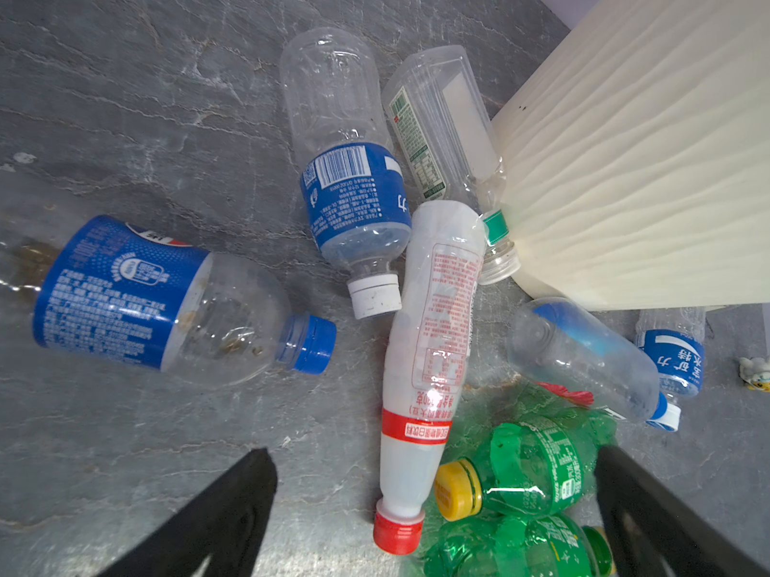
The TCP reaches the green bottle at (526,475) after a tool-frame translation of 2.6 inches to the right, 4.6 inches down and 3.1 inches forward.
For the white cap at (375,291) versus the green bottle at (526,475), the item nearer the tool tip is the white cap.
